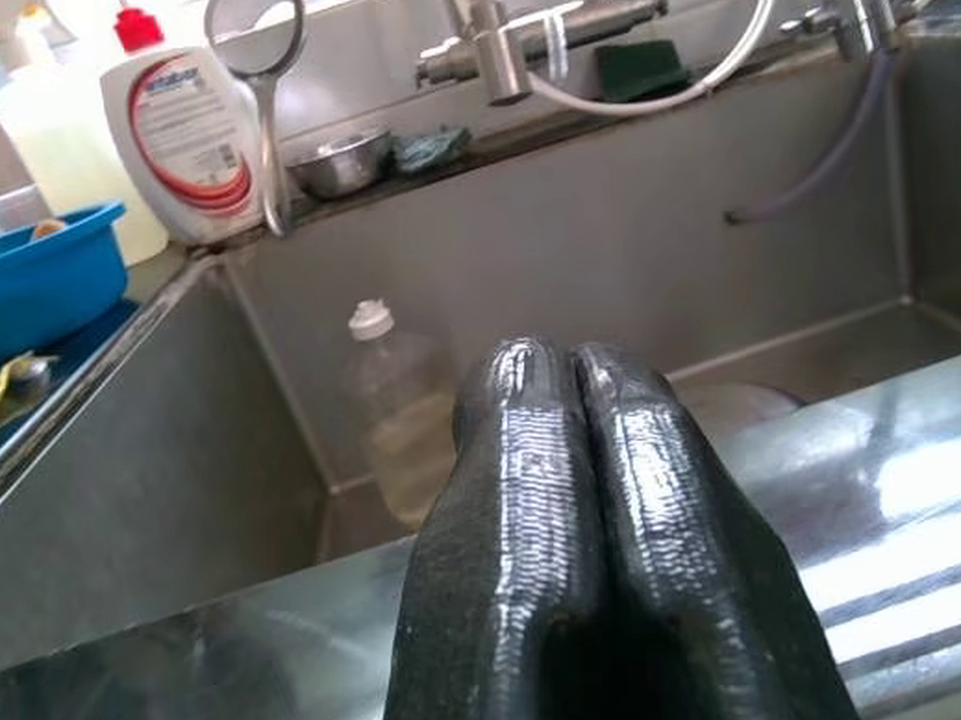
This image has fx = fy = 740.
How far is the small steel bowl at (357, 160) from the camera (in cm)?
54.8
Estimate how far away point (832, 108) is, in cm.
55.6
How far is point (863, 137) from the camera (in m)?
0.567
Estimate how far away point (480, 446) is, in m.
0.070
